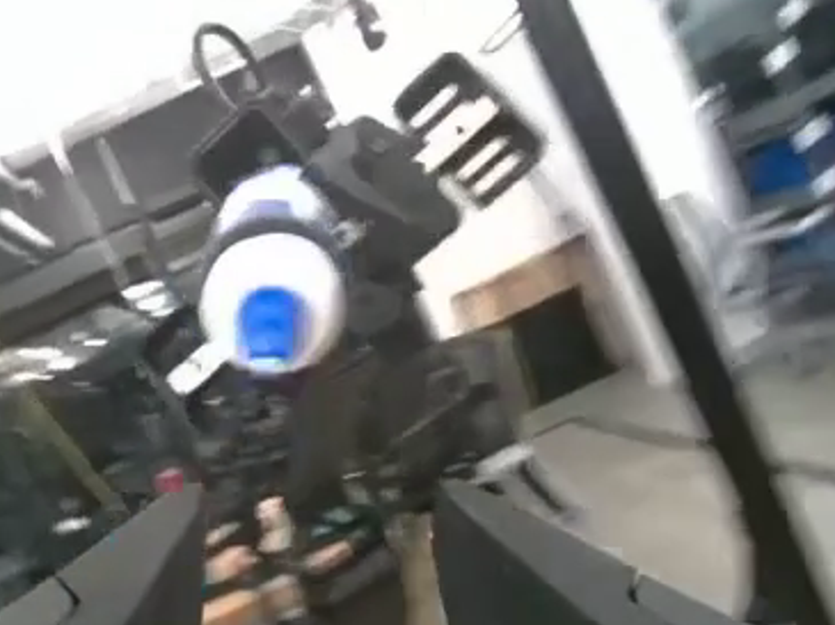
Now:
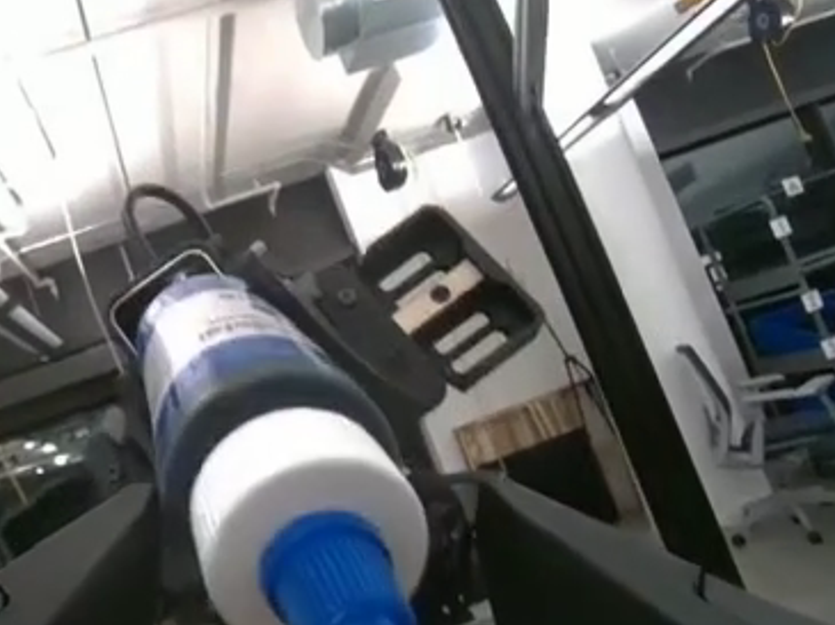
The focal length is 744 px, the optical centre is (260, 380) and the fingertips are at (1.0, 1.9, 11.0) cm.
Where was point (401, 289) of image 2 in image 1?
[429, 125]
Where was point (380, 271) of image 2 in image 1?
[412, 108]
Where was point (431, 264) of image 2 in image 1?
[456, 97]
